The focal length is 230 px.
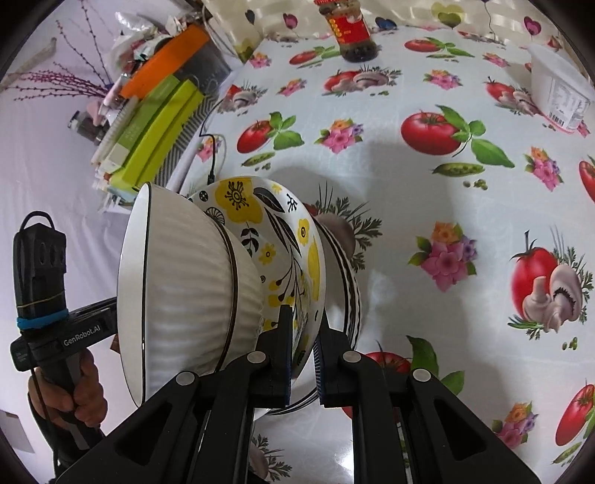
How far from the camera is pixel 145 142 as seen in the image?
0.35m

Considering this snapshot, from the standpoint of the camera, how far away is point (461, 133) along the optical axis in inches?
6.75

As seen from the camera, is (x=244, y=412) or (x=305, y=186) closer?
(x=244, y=412)

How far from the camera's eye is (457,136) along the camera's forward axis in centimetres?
17.3

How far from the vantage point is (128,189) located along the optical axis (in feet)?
1.30

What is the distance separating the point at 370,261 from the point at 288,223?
3.26 inches

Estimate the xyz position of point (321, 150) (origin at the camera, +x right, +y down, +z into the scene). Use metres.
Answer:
(0.029, -0.118, 0.245)

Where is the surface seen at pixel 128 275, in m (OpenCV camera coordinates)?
(-0.138, 0.019, 0.150)

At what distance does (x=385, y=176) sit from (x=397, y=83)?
0.546 feet

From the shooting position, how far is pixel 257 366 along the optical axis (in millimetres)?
72

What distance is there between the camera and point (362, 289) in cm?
18.2

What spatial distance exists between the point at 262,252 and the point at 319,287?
83mm

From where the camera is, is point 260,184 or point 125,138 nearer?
point 260,184

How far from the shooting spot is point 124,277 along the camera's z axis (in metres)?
0.15

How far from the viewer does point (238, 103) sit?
0.37 m

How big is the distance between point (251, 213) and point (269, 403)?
133 mm

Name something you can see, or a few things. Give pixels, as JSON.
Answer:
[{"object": "flowered bowl", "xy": [283, 238]}, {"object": "white tub", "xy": [558, 93]}, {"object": "white ribbed bowl", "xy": [186, 287]}]

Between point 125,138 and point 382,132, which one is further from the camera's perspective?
point 125,138
